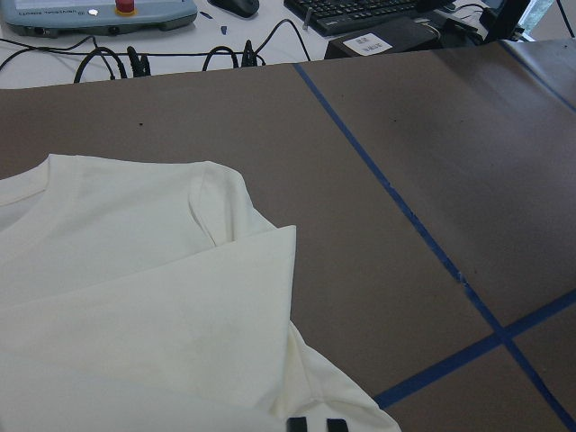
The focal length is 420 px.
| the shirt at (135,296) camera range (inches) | 11.9 |
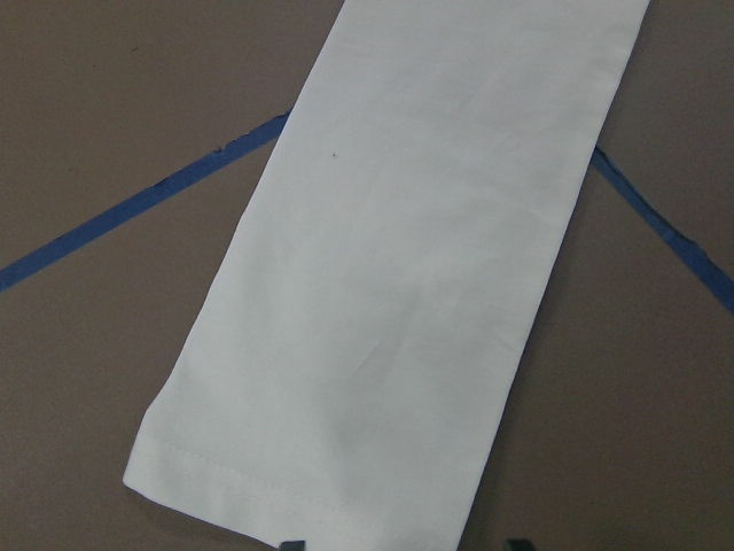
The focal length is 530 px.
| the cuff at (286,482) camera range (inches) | 7.4 |
